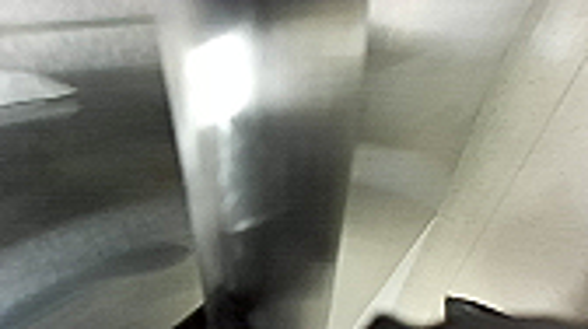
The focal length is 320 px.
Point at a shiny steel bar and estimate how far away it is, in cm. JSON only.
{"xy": [264, 54], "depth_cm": 5.8}
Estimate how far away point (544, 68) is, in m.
0.628
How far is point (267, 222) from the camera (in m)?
0.073
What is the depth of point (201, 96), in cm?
6.3
